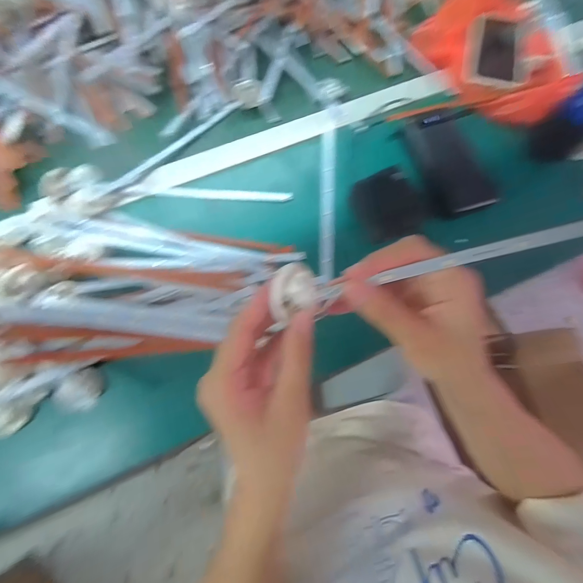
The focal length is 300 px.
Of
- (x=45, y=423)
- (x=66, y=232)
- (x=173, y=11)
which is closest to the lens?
(x=45, y=423)

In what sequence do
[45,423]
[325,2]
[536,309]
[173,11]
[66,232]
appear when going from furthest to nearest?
[536,309], [325,2], [173,11], [66,232], [45,423]

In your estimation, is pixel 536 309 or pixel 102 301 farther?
pixel 536 309

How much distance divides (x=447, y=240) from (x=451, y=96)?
0.232 meters

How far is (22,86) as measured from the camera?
392 millimetres

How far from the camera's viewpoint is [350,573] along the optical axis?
0.864 ft

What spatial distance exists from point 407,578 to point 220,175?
466 millimetres

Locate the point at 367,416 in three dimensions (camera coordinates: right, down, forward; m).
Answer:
(0.104, 0.170, 0.413)

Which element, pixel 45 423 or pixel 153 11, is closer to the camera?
pixel 45 423

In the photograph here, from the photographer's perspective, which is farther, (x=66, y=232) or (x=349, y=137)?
(x=349, y=137)

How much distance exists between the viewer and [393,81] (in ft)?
1.498

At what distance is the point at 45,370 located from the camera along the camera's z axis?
0.989 ft

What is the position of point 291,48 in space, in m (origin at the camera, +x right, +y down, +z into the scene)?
(0.000, -0.376, 0.468)

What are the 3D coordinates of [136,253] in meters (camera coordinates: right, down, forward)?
(-0.184, -0.045, 0.358)

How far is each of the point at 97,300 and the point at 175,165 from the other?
0.205 m

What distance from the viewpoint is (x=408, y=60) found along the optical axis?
46.5 centimetres

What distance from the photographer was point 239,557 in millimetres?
195

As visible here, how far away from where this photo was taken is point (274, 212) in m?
0.400

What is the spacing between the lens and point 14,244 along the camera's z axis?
0.352m

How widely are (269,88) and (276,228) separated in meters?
0.220

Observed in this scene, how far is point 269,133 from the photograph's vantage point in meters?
0.435

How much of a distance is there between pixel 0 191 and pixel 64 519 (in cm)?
102.5

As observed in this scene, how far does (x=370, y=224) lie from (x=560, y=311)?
1.110 m
